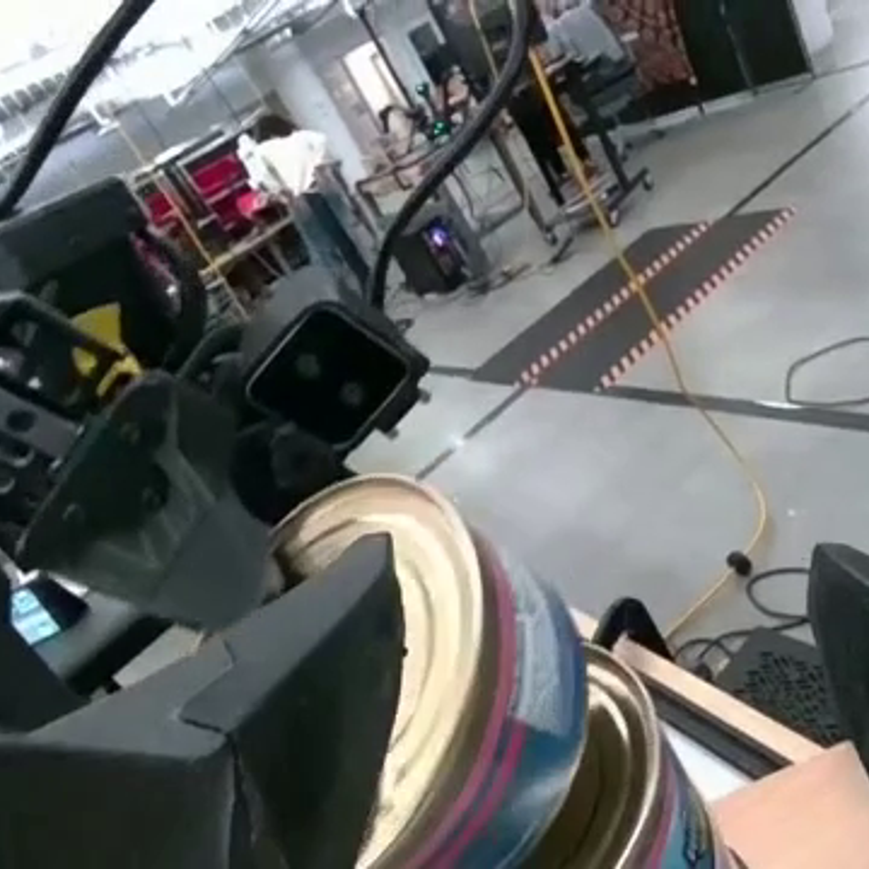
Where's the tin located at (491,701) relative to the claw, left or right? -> Left.
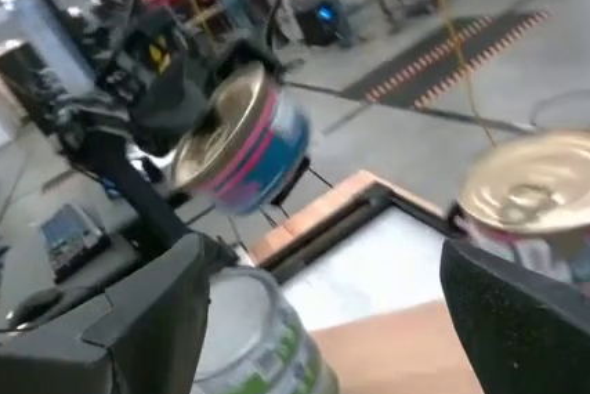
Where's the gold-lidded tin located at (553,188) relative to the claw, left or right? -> Right.
